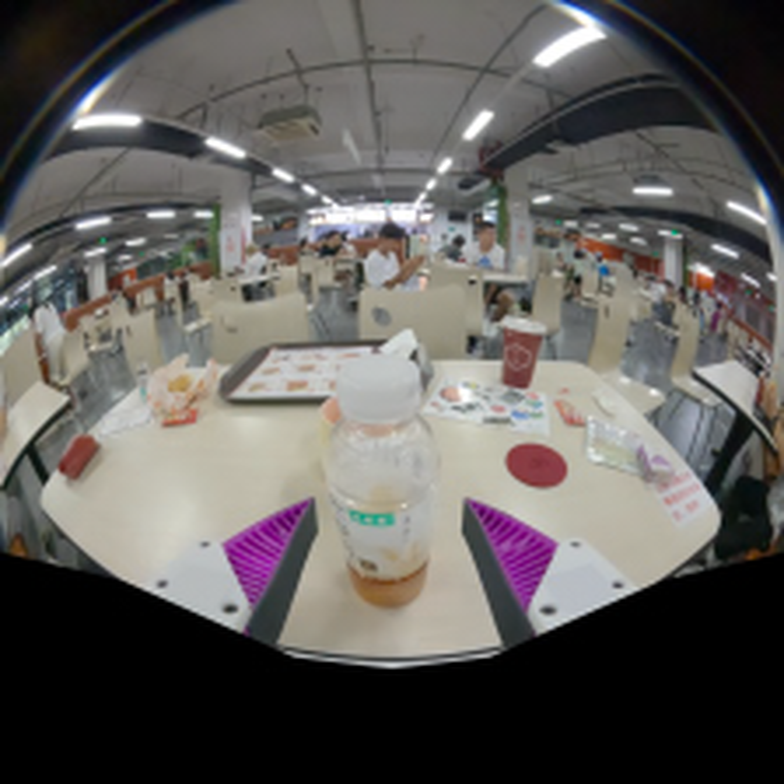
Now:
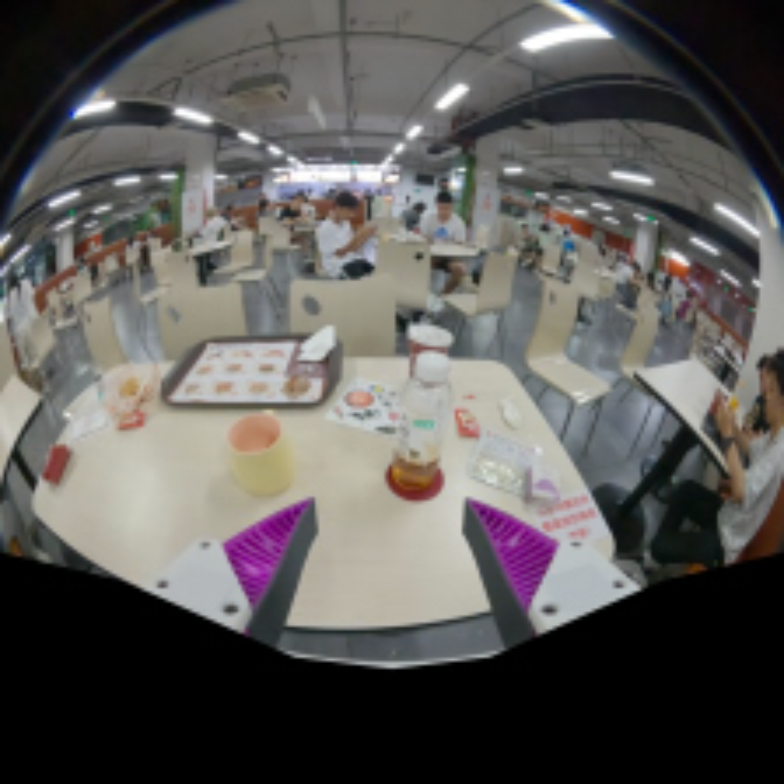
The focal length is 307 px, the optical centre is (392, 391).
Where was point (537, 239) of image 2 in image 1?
[572, 268]
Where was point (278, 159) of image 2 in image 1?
[313, 199]
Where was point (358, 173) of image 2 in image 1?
[393, 212]
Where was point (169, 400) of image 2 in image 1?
[230, 397]
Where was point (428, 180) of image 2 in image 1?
[461, 217]
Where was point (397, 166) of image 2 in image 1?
[429, 204]
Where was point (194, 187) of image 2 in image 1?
[231, 225]
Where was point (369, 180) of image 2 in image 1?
[404, 219]
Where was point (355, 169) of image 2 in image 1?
[389, 209]
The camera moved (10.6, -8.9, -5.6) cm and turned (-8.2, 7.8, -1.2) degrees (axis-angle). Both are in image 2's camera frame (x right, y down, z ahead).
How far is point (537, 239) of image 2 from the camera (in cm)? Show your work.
Same point in image 1: (572, 268)
Lens distortion: too large to triangulate
Depth ~ 508.1 cm
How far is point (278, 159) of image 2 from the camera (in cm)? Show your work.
Same point in image 1: (313, 199)
Lens distortion: too large to triangulate
Depth ~ 565.5 cm
